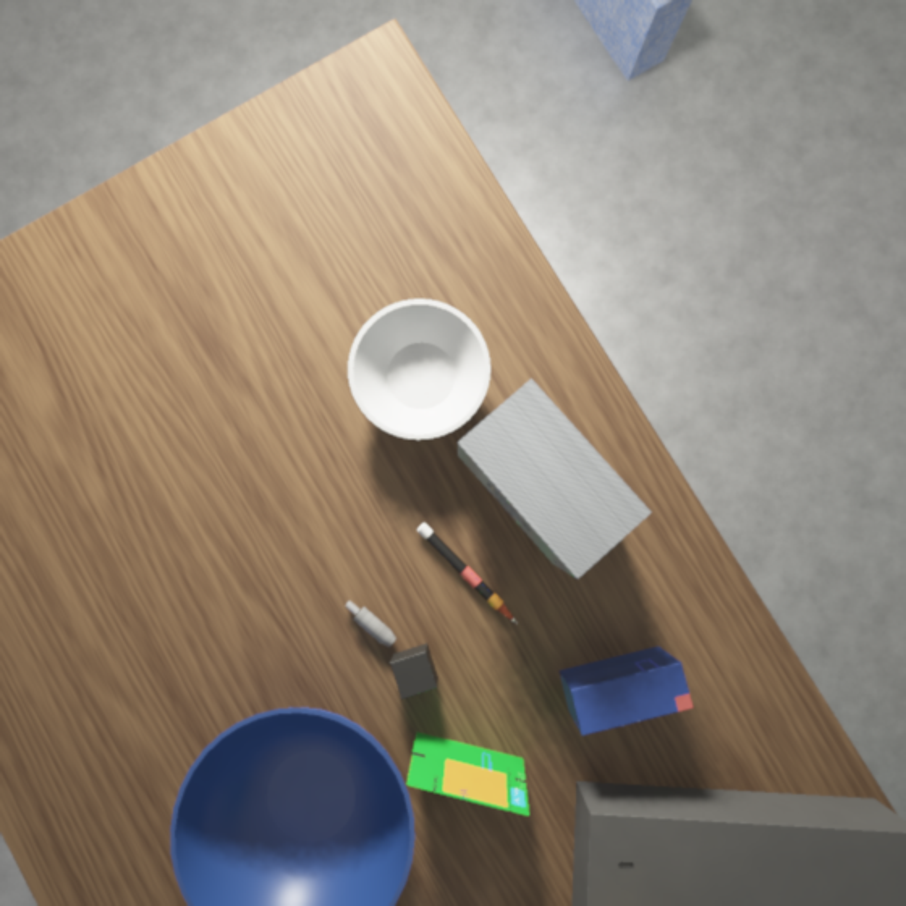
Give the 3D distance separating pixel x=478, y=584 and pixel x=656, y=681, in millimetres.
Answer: 135 millimeters
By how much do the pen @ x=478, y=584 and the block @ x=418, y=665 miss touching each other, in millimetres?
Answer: 53 millimeters
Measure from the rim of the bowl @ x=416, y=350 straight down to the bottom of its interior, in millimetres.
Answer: 25 millimeters
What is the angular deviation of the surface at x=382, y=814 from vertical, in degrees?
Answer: 45 deg
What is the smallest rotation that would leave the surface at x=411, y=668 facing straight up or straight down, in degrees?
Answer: 0 deg
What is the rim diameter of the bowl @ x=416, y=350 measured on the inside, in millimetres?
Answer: 94 millimeters
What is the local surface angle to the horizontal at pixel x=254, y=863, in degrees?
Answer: 45 deg
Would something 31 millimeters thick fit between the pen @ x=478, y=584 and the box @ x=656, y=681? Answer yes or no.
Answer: yes
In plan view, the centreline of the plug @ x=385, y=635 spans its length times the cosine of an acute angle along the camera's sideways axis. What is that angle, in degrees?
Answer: 40 deg
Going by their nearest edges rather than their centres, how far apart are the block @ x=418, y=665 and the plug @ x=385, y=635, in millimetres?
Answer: 7 millimeters
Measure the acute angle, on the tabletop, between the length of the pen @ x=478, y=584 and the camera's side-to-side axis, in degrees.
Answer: 45 deg
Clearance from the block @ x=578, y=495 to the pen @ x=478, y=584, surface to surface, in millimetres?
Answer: 46 millimeters
